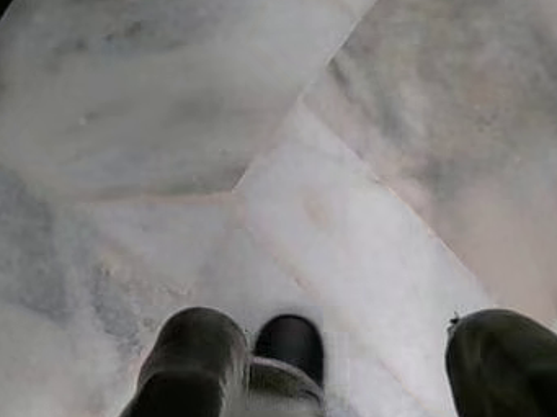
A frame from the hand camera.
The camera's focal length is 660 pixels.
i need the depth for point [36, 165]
Around 65.5 centimetres.

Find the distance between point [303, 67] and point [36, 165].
Just about 28.3 centimetres.

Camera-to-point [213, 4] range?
Roughly 67.2 centimetres from the viewpoint.

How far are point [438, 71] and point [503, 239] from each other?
Around 17.3 centimetres.

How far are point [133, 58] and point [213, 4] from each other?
roughly 9.6 centimetres

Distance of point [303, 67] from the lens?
65.8 centimetres.

